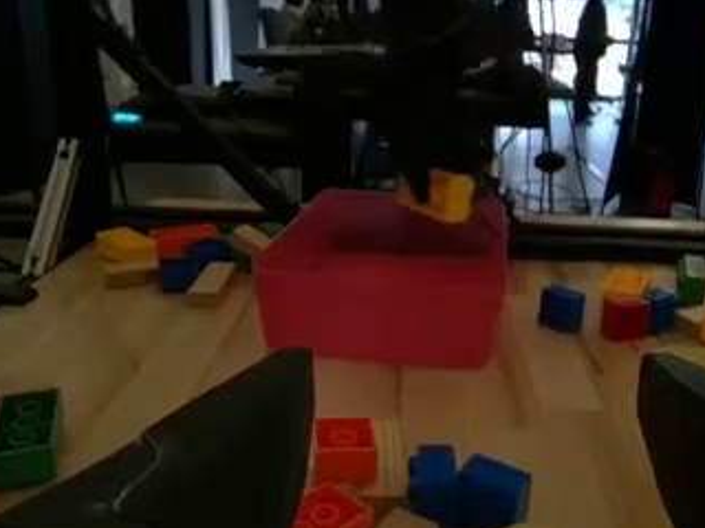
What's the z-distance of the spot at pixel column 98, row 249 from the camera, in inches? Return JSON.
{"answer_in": 28.6}
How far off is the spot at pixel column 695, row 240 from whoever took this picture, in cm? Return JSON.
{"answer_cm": 79.1}
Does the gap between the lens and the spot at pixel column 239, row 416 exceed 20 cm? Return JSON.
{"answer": false}
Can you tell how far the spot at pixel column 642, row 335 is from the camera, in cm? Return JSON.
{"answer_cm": 56.9}
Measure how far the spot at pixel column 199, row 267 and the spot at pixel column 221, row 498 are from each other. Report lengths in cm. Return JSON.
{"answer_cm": 62.1}
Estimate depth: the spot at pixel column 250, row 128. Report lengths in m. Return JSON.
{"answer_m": 1.126}
